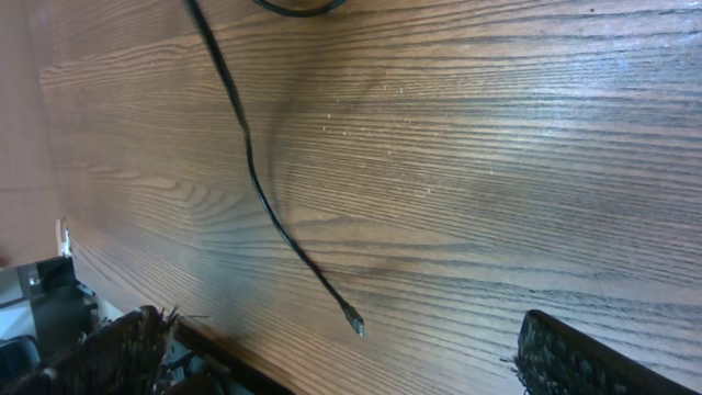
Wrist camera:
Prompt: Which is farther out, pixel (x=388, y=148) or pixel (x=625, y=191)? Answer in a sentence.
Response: The more distant is pixel (x=388, y=148).

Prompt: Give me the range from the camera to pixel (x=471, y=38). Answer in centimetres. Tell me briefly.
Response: 20.7 cm or so.

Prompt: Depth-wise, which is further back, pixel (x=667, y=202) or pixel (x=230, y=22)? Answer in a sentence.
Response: That's pixel (x=230, y=22).

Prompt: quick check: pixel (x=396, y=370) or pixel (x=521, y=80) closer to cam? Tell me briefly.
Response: Pixel (x=521, y=80), it seems.

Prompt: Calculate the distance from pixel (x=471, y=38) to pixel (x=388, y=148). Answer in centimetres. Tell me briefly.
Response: Around 8.6 cm, point to point.

